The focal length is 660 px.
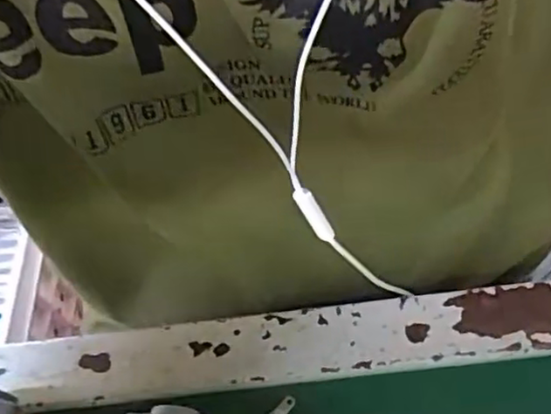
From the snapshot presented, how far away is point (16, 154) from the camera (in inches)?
11.45

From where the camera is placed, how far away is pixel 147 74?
10.59 inches

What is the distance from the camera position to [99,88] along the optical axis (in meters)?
0.268

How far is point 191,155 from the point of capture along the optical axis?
31.0 centimetres

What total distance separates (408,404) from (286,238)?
0.104m

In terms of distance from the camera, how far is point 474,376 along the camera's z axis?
1.035ft

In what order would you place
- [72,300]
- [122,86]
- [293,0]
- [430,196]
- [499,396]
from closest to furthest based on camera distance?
[293,0] < [122,86] < [499,396] < [430,196] < [72,300]

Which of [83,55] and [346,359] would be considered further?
[346,359]

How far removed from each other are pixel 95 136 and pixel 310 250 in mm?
119

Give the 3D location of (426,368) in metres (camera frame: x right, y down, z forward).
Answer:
(0.075, 0.080, 0.318)

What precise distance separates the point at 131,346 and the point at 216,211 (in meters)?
0.088

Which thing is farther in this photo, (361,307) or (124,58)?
(361,307)

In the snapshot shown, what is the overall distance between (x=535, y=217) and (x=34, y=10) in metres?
0.265

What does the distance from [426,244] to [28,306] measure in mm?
430

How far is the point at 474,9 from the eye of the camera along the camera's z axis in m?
0.237

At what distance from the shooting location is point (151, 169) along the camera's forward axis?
12.33 inches

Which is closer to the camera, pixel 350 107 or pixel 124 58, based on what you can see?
pixel 124 58

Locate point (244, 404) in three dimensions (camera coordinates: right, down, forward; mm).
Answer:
(-16, 99, 330)

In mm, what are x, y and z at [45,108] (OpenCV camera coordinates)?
(-84, -36, 263)

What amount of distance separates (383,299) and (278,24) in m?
0.157

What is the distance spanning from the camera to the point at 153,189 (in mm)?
321

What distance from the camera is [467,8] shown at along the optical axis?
0.780 ft

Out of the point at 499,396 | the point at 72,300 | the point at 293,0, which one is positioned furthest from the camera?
the point at 72,300
